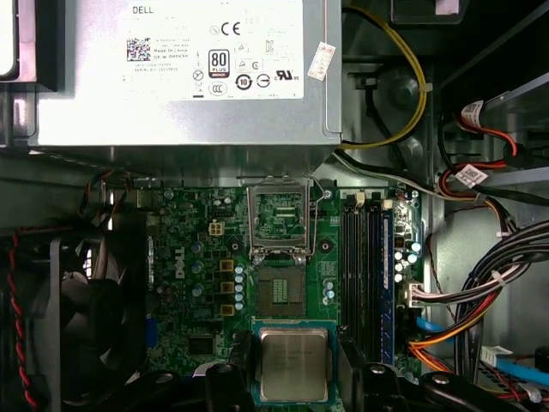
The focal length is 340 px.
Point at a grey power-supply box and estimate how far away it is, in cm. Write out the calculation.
Pixel: (190, 103)
Endpoints: (75, 72), (340, 72)
Apparent size = 340 - 75 = 265 px
Real size: about 11.2 cm
Distance from the camera = focal length * real size / apparent size = 340 * 11.2 / 265 = 14.4 cm
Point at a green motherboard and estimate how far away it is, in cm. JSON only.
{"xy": [198, 258], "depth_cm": 28.3}
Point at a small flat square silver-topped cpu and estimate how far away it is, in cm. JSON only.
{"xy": [293, 365], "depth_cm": 14.8}
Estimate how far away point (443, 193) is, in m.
0.261
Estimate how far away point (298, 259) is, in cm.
28.1
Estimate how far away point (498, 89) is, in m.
0.209
